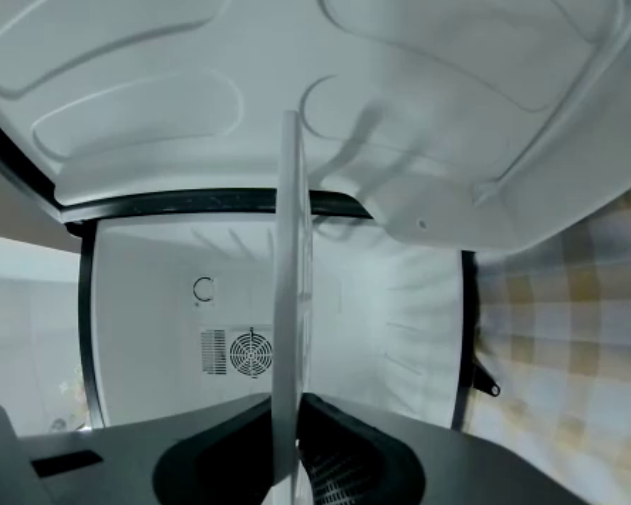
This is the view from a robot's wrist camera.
**Question:** Next, the distance between the spot at (144, 326) and the shelf @ (292, 357). Tell me briefly.
**Answer:** Straight-line distance, the spot at (144, 326) to the shelf @ (292, 357): 31.1 centimeters.

**Question:** depth check: the spot at (218, 262) beyond the shelf @ (292, 357)?
**Answer:** yes

**Question:** What depth does the camera see the spot at (289, 319) at? Use a full sentence.
**Answer:** Looking through the camera, the spot at (289, 319) is about 8.3 centimeters away.

